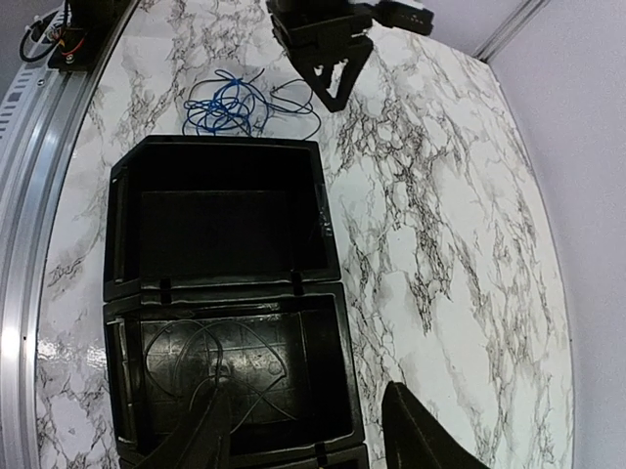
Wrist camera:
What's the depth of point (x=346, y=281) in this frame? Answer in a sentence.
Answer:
The photo places point (x=346, y=281) at a depth of 33.0 cm.
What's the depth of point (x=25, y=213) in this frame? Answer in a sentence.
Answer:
The photo places point (x=25, y=213) at a depth of 24.9 cm.
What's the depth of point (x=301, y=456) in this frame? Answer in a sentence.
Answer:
The photo places point (x=301, y=456) at a depth of 18.8 cm.
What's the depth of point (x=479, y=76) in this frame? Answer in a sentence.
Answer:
The photo places point (x=479, y=76) at a depth of 58.3 cm.
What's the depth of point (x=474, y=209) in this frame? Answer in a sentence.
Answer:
The photo places point (x=474, y=209) at a depth of 42.8 cm.
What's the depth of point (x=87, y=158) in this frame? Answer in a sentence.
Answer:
The photo places point (x=87, y=158) at a depth of 28.7 cm.
